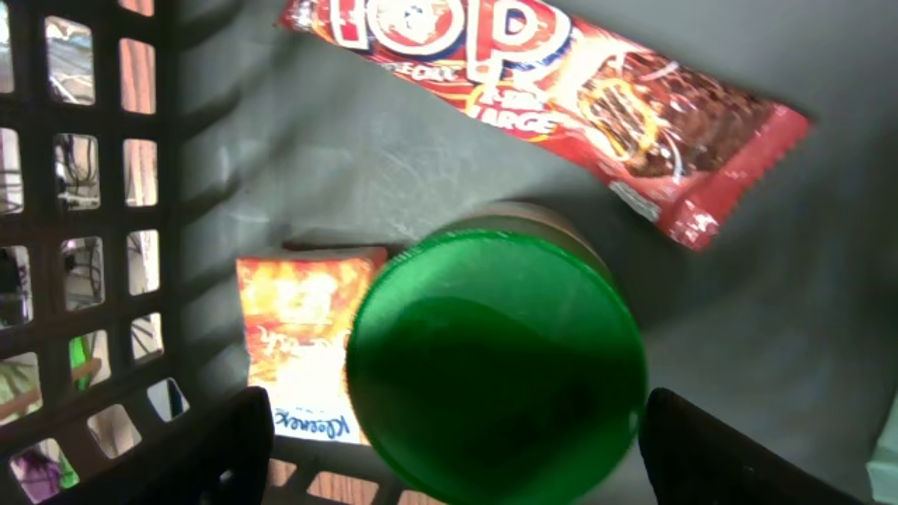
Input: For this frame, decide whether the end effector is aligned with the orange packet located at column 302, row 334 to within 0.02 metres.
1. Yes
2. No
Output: 2.
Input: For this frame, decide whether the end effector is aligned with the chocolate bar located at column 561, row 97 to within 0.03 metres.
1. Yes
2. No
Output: 2.
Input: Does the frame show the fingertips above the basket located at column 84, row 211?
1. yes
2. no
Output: 2.
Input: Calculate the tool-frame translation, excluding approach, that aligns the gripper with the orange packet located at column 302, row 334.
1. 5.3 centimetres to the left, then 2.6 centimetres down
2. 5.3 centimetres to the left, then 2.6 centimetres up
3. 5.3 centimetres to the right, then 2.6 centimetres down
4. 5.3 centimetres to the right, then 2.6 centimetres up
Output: 1.
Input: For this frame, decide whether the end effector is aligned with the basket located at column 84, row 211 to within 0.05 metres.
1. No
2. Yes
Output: 1.
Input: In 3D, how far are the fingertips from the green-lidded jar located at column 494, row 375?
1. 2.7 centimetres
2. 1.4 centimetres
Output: 2.
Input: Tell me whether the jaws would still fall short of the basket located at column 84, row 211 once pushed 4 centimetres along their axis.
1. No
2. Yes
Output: 2.
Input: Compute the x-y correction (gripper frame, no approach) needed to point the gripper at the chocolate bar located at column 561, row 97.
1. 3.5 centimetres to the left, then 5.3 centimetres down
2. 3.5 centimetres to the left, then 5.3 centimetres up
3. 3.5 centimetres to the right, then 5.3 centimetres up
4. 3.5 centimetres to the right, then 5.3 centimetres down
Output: 3.
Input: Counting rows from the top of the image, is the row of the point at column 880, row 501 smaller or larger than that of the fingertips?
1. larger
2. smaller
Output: 1.
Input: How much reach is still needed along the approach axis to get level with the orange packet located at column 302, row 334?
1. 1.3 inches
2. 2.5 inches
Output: 2.
